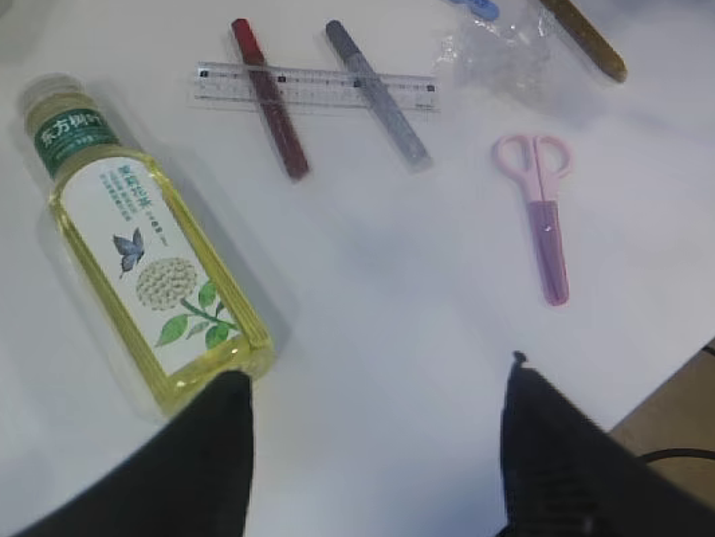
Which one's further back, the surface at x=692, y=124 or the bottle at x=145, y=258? The surface at x=692, y=124
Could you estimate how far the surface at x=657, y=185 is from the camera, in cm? 44.5 cm
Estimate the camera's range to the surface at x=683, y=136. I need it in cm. 46.5 cm
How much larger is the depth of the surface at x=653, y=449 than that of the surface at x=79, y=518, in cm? 107.9 cm
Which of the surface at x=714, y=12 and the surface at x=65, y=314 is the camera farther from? The surface at x=714, y=12
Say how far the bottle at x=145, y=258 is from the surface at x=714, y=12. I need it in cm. 47.7 cm
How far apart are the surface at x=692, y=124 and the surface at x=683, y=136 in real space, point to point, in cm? 1.4 cm
